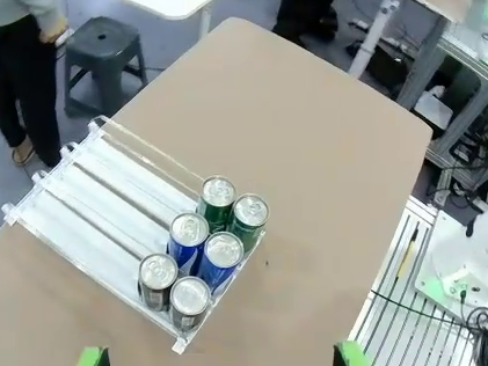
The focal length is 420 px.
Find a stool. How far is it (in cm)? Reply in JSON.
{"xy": [103, 45], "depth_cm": 153.9}
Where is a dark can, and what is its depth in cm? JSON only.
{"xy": [189, 294], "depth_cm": 53.1}
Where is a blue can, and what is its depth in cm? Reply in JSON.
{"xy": [189, 229], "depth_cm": 55.4}
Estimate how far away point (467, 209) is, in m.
2.021
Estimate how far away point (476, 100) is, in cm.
161.3
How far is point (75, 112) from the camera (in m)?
1.880
